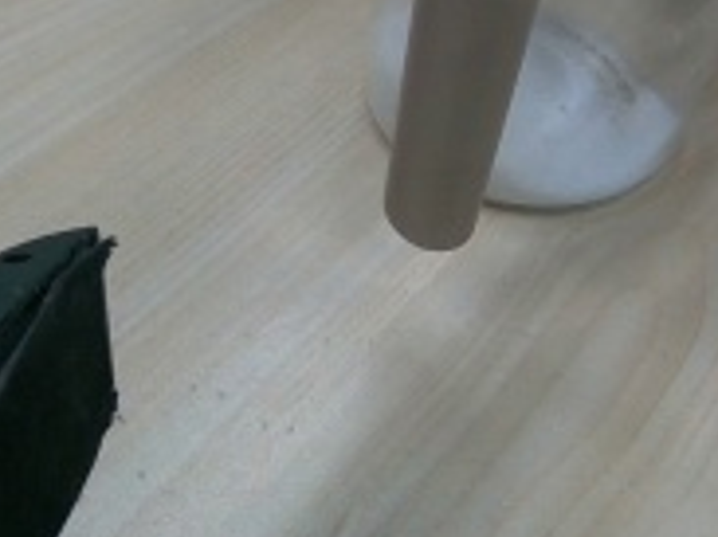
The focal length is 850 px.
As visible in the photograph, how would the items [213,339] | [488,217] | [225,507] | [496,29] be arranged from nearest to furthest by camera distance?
[496,29] → [225,507] → [213,339] → [488,217]

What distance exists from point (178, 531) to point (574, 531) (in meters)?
0.069

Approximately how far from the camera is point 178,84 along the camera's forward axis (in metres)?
0.215

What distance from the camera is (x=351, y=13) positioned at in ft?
0.775

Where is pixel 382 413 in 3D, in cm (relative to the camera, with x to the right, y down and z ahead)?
(0.4, 2.7, 16.3)

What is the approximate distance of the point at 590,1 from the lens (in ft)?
0.493

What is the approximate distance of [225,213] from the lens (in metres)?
0.190

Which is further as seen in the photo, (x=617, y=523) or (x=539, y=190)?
(x=539, y=190)

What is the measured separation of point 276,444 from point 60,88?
0.363 ft

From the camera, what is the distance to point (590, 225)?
0.194 metres

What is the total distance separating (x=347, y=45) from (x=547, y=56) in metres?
0.081

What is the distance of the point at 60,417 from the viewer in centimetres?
8.6

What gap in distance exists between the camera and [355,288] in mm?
180

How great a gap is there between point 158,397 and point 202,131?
0.235 ft

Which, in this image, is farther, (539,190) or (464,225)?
(539,190)

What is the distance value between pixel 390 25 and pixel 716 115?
0.095m

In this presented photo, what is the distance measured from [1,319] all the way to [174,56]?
0.517 ft

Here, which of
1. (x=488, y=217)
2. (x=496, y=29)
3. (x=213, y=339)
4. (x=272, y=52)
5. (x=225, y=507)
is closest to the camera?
(x=496, y=29)

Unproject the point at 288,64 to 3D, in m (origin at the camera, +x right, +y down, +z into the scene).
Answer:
(-0.019, -0.054, 0.222)

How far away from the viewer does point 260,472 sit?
155 mm

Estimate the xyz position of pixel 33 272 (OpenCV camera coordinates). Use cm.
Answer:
(-3.2, 0.0, 8.5)

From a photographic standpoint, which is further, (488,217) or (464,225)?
(488,217)

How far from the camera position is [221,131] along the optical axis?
20.6cm
